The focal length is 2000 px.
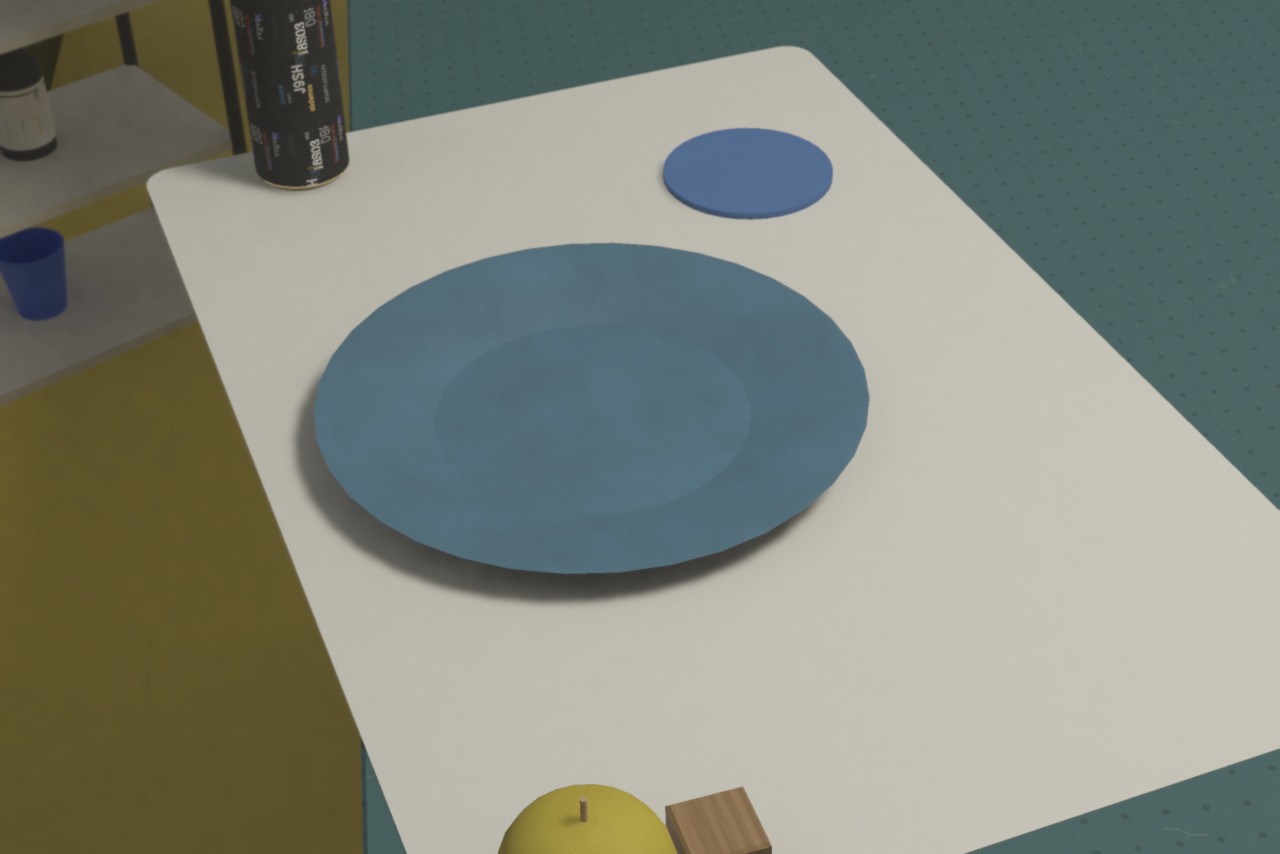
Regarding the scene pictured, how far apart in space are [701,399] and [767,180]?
20.8 cm

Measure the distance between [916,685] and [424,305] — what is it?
1.106 ft

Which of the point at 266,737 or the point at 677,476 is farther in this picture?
the point at 266,737

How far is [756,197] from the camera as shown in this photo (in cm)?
110.1

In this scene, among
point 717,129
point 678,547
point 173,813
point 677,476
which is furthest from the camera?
point 173,813

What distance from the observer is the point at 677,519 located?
87.4 cm

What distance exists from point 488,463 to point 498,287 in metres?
0.132

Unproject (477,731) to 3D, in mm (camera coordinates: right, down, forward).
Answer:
(-64, 120, 789)

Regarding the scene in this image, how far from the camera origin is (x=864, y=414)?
36.17 inches

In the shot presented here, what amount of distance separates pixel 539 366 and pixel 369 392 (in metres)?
0.085

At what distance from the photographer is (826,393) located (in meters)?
0.939

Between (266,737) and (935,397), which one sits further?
(266,737)

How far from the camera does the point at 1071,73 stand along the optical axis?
1.219 metres

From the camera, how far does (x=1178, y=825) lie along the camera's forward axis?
74.5 centimetres

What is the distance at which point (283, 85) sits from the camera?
42.46 inches

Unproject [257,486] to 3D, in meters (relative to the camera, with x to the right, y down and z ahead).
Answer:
(-0.429, 0.067, 2.249)

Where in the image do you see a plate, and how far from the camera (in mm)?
(591, 408), 949 mm

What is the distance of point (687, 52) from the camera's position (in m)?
1.250
